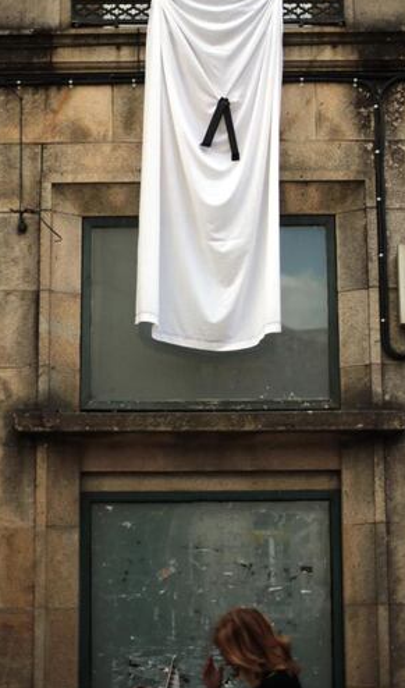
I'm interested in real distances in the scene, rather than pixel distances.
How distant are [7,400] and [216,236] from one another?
6.48ft

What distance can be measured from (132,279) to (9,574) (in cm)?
241

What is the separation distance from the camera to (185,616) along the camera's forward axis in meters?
10.2

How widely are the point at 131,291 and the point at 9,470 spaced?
5.43ft

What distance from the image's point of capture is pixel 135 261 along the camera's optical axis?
10647 mm

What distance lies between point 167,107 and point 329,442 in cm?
277

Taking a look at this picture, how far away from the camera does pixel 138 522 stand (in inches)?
405

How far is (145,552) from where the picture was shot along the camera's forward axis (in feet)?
33.6

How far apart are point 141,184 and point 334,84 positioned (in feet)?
5.75

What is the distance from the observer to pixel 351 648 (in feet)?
32.6

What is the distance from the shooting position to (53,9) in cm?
1075

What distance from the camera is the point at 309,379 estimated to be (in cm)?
1047

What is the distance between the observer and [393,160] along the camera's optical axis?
10.5 meters

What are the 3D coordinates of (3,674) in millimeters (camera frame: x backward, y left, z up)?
(-9900, 1422, -2360)

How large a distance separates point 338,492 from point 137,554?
157 cm

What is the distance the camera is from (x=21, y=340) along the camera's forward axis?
10.3 metres

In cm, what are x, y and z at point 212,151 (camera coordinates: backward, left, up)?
(-1022, -7, 144)

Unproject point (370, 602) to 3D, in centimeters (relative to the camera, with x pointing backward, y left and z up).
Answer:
(-998, -122, -187)
